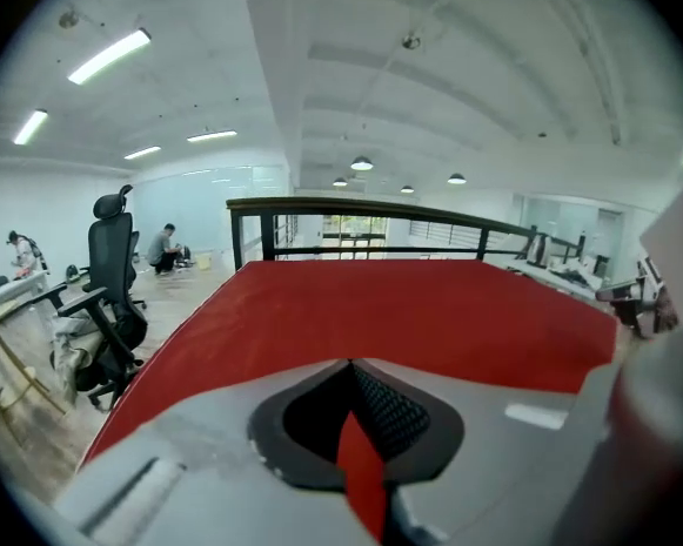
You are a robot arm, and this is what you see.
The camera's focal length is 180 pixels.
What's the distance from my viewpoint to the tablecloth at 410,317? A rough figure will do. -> 0.35 metres.
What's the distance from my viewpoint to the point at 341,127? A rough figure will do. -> 3.90 metres.
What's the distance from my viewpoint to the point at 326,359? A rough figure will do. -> 0.24 metres.
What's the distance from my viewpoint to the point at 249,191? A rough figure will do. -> 4.48 metres.
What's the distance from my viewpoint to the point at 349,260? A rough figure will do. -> 0.76 metres.
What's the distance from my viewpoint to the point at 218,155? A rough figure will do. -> 3.80 metres.
